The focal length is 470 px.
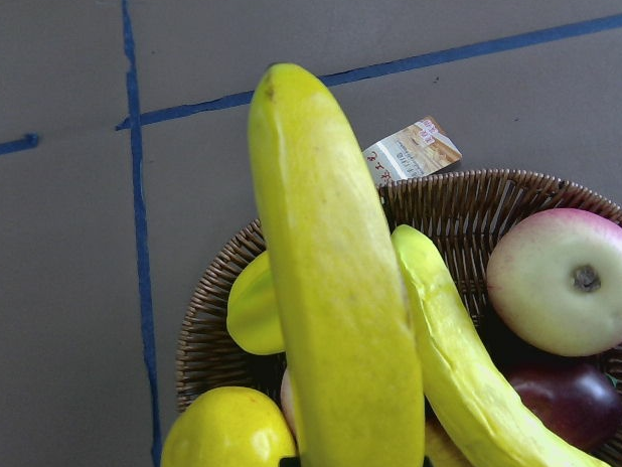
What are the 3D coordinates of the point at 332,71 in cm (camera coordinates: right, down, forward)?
(1.7, -12.6, 36.4)

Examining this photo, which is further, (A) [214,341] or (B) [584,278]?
(A) [214,341]

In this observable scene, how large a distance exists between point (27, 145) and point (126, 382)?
22.0 centimetres

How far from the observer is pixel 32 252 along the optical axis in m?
0.381

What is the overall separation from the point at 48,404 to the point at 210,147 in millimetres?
235

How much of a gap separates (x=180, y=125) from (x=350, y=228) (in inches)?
12.19

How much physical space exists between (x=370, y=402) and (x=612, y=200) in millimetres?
294

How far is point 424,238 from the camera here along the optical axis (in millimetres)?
290

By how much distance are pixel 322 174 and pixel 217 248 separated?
26.2 cm

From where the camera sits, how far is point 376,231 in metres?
0.106

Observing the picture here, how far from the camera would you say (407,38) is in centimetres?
35.8

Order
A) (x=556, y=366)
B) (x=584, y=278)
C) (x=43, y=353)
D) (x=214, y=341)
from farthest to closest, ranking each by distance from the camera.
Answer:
(x=43, y=353) > (x=214, y=341) > (x=556, y=366) > (x=584, y=278)

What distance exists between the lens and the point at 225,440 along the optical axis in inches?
9.27

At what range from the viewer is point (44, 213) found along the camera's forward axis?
38.5 cm

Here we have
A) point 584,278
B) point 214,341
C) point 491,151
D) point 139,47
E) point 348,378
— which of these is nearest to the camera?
point 348,378

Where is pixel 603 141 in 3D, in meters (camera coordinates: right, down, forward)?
(0.203, -0.064, 0.322)

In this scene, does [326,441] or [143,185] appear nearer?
[326,441]

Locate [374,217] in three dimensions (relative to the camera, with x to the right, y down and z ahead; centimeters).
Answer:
(1.5, -0.4, 10.7)

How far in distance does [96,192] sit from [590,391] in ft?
1.215

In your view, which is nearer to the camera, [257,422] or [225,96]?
[257,422]

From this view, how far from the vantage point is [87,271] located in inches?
14.60

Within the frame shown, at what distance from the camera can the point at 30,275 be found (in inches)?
14.90

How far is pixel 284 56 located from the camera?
372mm
